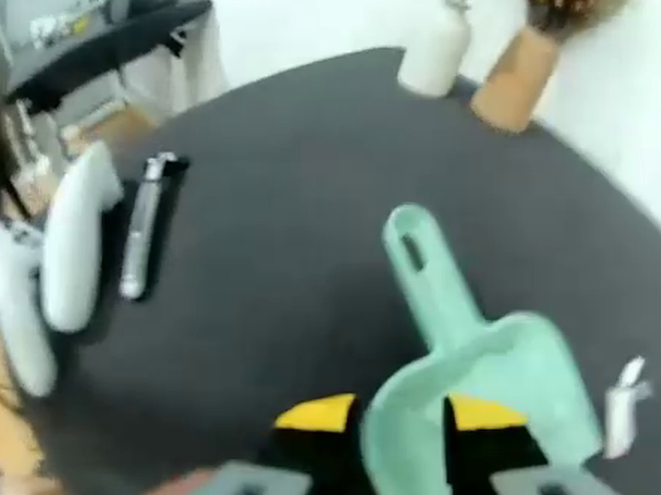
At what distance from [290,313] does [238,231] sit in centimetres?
6.6

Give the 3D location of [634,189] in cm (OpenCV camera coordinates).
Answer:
(52.3, -10.8, 35.1)

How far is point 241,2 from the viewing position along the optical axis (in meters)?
0.660

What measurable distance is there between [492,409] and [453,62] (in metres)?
0.398

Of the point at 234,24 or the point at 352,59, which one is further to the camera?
the point at 234,24

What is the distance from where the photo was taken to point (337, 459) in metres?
0.070

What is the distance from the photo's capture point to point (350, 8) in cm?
51.3

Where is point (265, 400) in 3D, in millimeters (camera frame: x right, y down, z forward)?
(-35, 73, 140)

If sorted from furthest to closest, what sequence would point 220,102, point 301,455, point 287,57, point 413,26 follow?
point 287,57 → point 413,26 → point 220,102 → point 301,455

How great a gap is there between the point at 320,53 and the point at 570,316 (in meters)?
0.706

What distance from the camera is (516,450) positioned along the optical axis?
0.060m

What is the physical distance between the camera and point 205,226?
197mm

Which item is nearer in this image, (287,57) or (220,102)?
(220,102)

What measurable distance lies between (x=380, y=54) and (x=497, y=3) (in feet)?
0.722

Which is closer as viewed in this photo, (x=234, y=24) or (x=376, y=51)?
(x=376, y=51)

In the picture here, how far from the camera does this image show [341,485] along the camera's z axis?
0.207ft

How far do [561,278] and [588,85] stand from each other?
1.223 ft

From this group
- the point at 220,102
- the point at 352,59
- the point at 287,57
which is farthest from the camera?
the point at 287,57

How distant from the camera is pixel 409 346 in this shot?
0.167 m

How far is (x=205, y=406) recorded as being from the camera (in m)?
0.133

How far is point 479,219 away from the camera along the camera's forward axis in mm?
240

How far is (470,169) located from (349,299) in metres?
0.193

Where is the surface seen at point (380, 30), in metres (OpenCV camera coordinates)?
(0.074, -0.427, 0.511)
